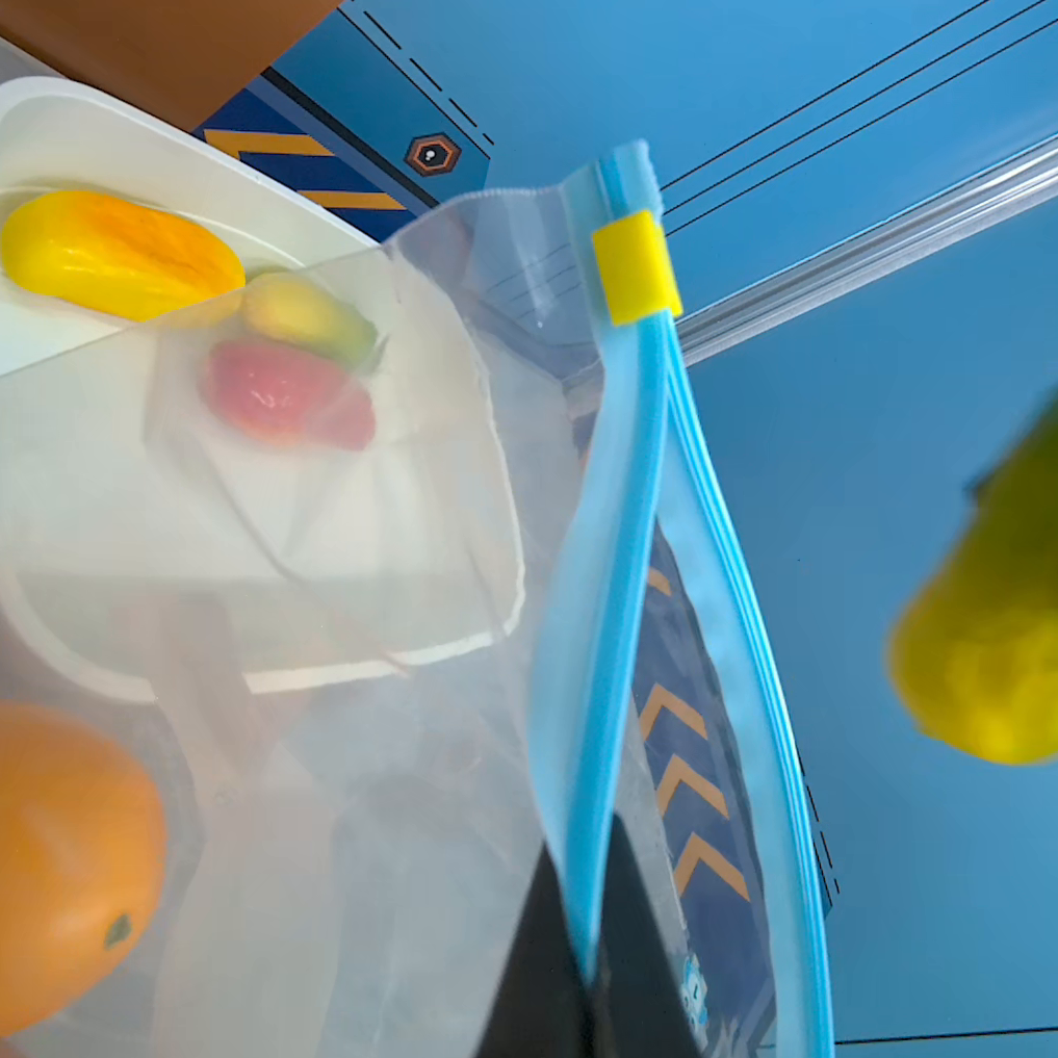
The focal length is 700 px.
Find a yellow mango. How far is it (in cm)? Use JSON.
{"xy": [95, 251], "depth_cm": 35.6}
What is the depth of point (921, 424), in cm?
81.0
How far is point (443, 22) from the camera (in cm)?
48.1
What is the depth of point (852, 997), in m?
0.732
